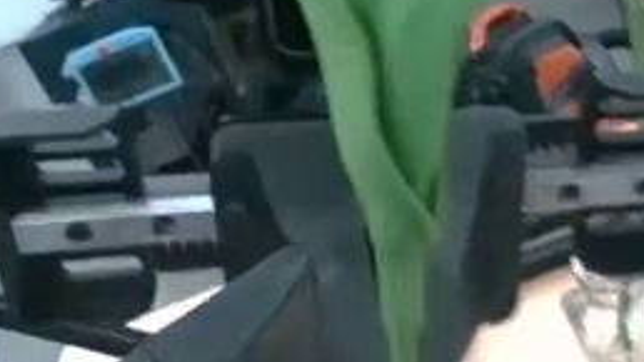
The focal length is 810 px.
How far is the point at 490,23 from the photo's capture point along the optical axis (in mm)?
1983

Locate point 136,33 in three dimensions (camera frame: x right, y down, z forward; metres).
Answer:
(-0.588, -0.476, 2.647)

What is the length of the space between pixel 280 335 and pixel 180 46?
8.992 ft

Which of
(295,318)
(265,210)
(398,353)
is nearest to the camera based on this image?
(295,318)

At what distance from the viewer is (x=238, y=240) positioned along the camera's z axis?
18.7 centimetres

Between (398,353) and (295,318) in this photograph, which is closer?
(295,318)

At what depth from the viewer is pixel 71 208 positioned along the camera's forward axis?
20.4 centimetres

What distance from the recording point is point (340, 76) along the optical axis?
114mm

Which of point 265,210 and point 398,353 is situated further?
point 265,210

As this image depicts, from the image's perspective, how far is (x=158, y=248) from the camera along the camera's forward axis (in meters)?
0.205

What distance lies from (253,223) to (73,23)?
2.666m

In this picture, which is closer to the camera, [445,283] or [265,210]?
[445,283]

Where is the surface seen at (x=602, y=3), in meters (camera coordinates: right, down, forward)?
(1.150, -0.725, 3.158)

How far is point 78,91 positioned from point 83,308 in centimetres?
260.6

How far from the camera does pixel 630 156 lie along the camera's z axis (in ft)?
0.669

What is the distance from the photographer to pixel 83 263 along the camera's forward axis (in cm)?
21.3

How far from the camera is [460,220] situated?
168mm

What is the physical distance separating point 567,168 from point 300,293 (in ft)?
0.422

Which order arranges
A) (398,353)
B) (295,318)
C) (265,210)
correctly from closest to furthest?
(295,318) → (398,353) → (265,210)

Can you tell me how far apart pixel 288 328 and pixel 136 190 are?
12.6 centimetres

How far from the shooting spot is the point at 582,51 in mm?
2022

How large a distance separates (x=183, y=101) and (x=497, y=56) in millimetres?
1353

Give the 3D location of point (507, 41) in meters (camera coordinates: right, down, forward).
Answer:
(0.448, -0.335, 1.883)
